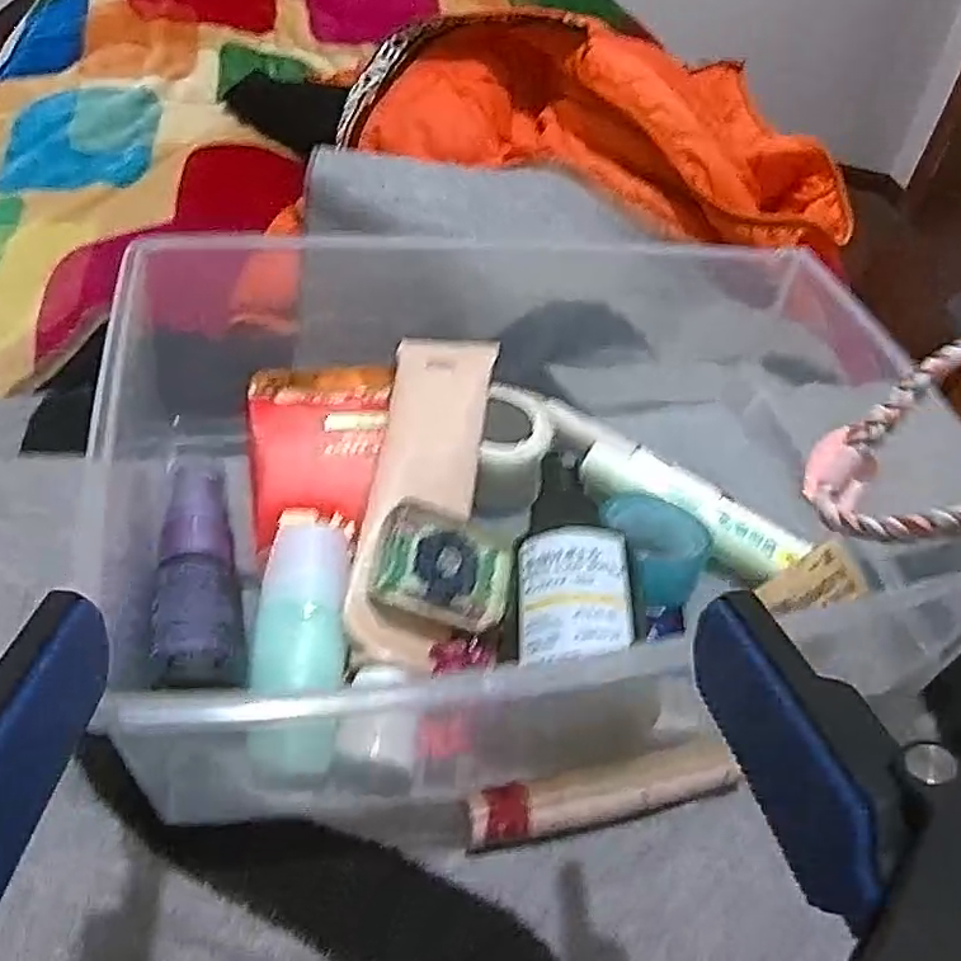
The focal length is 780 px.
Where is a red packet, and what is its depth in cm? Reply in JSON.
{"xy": [314, 455], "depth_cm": 23.9}
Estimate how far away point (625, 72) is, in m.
0.469
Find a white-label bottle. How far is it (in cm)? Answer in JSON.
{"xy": [574, 594], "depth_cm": 18.7}
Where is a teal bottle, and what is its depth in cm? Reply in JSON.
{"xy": [300, 626], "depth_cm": 19.6}
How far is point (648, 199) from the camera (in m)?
0.472
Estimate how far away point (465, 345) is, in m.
0.265
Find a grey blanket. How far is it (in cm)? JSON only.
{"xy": [276, 937], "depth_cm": 14.6}
